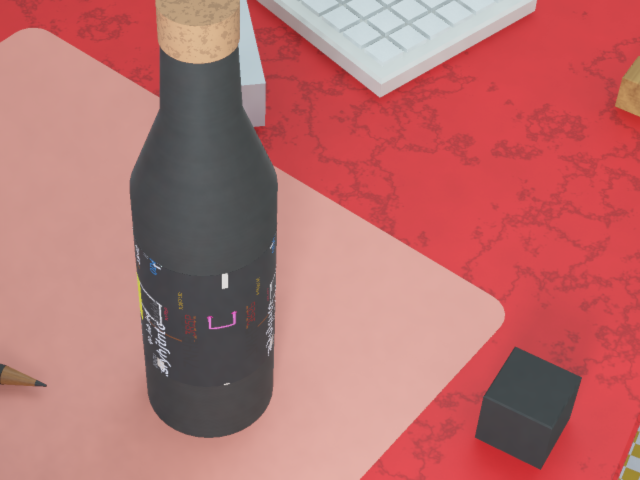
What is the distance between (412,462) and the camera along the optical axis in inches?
25.34

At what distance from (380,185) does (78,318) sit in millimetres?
182

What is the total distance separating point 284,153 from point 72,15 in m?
0.174

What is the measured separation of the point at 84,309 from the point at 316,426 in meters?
0.134

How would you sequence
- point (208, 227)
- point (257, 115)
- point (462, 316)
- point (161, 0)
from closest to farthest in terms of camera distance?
point (161, 0) → point (208, 227) → point (462, 316) → point (257, 115)

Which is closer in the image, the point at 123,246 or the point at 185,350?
the point at 185,350

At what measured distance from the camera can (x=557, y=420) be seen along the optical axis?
2.041 feet

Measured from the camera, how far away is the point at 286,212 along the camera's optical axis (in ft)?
2.448

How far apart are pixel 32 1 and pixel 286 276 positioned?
270 millimetres

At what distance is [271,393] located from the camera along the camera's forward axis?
66.2 centimetres

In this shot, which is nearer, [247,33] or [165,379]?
[165,379]

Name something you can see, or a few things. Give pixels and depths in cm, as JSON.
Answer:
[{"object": "block", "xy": [527, 407], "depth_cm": 62.5}]

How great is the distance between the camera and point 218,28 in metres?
0.491

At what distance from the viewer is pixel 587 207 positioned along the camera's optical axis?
758 mm

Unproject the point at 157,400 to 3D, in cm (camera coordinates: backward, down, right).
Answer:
(-64.4, 7.4, -7.5)

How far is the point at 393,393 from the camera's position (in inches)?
26.33

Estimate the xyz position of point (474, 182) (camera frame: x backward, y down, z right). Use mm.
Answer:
(-767, -32, 85)

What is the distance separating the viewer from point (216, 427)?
64.2cm
